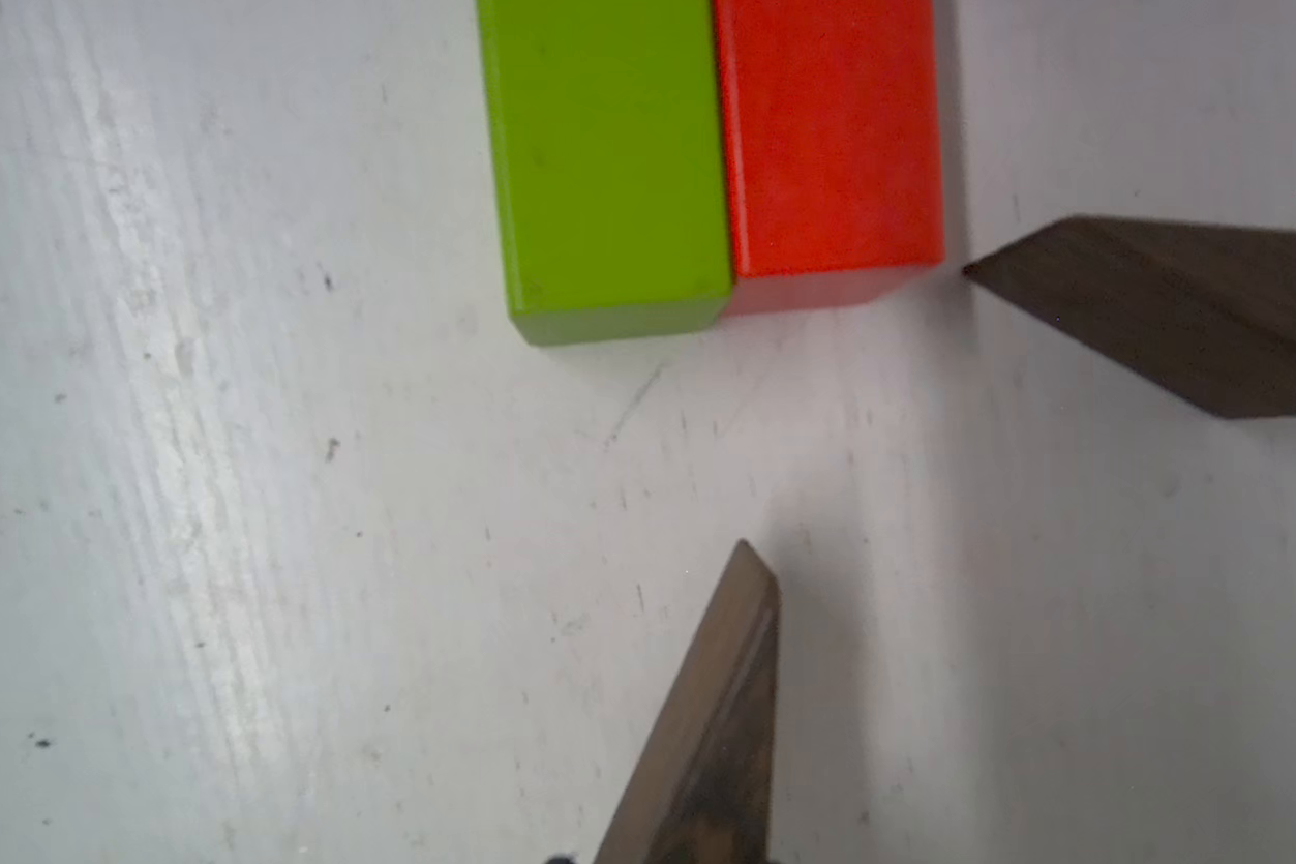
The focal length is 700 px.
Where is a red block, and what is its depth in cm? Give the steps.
Position in the image: (826, 88)
Edge pixels: (720, 86), (936, 74)
Apparent span = sqrt((936 - 720)**2 + (86 - 74)**2) = 216 px
Physical span ~ 3.0 cm
Distance = focal length * physical span / apparent span = 700 * 3.0 / 216 = 9.7 cm
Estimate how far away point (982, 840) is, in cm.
13.7
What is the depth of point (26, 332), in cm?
11.2
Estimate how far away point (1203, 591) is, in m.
0.14
